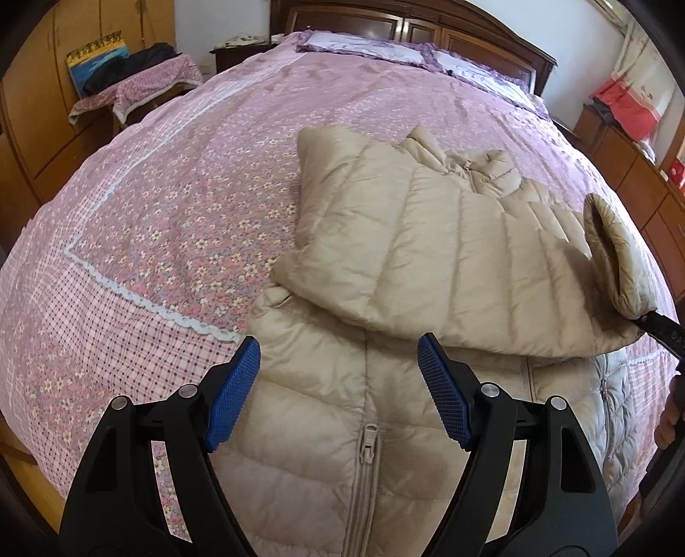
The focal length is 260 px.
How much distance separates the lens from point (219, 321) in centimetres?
16.6

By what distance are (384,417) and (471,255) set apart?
114 millimetres

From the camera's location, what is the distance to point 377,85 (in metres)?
0.570

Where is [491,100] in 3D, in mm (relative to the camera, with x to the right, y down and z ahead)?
(666, -758, 802)

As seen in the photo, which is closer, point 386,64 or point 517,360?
point 517,360

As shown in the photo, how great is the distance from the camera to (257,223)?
231 millimetres

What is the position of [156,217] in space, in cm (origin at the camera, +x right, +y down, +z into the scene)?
(-19.3, -5.9, 22.2)

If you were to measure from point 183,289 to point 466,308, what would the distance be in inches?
7.88

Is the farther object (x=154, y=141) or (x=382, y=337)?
(x=154, y=141)

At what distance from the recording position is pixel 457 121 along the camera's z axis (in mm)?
476

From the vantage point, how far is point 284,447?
112mm

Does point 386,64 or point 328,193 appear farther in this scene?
point 386,64

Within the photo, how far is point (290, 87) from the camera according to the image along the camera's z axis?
20.07 inches

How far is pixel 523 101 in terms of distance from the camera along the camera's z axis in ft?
3.131

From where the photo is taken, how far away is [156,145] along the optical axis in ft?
1.035

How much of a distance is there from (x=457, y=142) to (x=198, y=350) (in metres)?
0.492

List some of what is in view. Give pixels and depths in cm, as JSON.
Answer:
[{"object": "floral bed", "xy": [171, 223], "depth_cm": 22.0}]

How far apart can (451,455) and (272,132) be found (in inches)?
16.60
